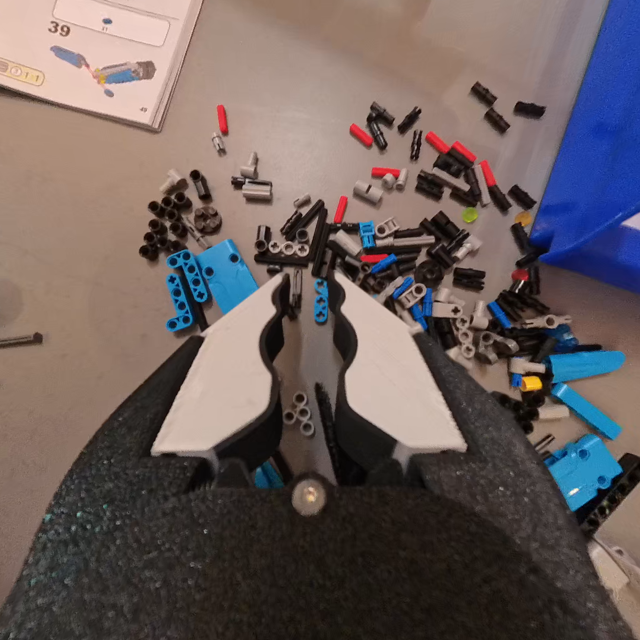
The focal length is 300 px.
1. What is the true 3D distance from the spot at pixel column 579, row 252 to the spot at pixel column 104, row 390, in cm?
24.9 cm
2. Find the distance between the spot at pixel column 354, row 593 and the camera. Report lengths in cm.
4.3 cm
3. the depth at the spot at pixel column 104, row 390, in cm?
17.2 cm
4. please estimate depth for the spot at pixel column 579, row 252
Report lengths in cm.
12.9 cm
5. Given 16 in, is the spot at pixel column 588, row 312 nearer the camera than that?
yes
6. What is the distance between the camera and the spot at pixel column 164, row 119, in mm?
175 mm
